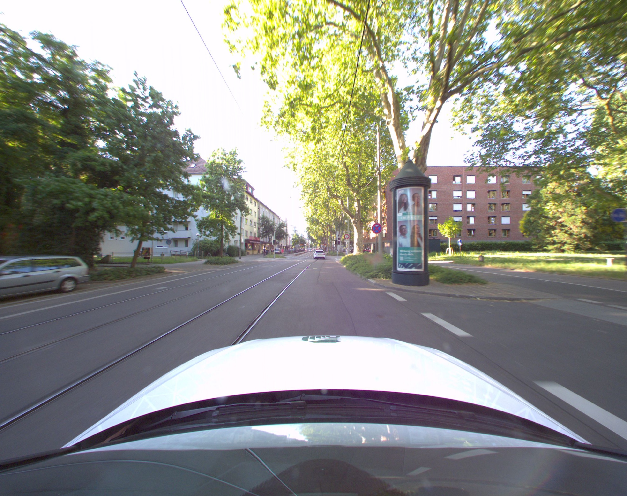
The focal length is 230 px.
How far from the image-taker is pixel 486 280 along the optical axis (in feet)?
31.5

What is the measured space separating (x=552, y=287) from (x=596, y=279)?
13.1ft

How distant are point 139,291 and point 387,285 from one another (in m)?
9.53

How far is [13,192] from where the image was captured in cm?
1593

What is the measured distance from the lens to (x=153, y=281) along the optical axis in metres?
12.3

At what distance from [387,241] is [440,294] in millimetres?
48187

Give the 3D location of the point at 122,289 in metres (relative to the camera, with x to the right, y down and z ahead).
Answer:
(-8.09, 1.75, 9.70)

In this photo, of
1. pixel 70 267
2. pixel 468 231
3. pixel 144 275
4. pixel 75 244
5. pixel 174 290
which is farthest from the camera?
pixel 468 231

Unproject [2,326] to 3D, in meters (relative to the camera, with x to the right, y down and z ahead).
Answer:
(-6.44, 1.61, 4.80)

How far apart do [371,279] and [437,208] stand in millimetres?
51144

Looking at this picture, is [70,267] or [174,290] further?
[70,267]

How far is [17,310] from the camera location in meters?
6.43

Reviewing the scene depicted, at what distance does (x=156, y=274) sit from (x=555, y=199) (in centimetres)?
3110

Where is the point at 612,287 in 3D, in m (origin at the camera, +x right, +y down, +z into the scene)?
(10.41, 1.44, 8.30)

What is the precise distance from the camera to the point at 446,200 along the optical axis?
5477cm

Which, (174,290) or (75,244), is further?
(75,244)

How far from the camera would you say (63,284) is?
9.24 meters

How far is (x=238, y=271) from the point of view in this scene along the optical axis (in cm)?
1618

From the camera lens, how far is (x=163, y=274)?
15.8 m

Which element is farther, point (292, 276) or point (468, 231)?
point (468, 231)

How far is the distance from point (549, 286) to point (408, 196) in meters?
5.96

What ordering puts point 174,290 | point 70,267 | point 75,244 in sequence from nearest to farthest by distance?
point 174,290 → point 70,267 → point 75,244

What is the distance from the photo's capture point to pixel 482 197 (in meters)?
54.7
